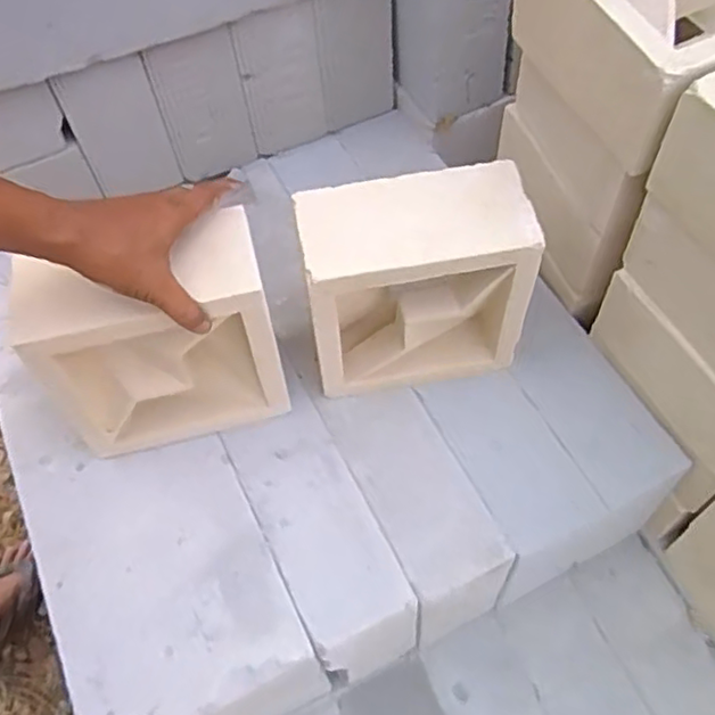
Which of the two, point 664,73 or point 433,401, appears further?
point 433,401

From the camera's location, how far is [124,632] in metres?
0.619

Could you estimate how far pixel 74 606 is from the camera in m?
0.633

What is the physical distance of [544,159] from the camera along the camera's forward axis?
70.9 centimetres

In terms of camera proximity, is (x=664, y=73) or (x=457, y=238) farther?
(x=457, y=238)

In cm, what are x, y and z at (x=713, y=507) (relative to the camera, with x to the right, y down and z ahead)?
(33.0, 13.9, 66.9)

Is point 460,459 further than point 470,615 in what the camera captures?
No

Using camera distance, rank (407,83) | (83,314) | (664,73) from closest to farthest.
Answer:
(664,73) → (83,314) → (407,83)

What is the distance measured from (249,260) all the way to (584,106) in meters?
0.300

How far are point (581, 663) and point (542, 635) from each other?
4.6 centimetres

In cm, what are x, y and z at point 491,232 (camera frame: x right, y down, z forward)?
(10.8, -10.1, 58.4)

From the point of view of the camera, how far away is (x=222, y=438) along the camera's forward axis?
70.9 centimetres

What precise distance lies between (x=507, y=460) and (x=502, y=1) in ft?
1.674

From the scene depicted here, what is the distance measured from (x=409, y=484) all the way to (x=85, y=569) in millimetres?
304

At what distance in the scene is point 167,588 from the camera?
0.636 metres

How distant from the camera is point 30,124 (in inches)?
30.03

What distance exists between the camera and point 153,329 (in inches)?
22.21

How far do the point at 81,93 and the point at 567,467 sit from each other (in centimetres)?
62.3

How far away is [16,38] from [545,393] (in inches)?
23.50

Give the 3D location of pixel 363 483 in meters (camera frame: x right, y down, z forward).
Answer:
(0.006, 0.119, 0.680)

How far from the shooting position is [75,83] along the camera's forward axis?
75.0 cm

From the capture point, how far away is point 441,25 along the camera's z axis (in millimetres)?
792

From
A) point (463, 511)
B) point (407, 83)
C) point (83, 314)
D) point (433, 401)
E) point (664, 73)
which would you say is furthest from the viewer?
point (407, 83)
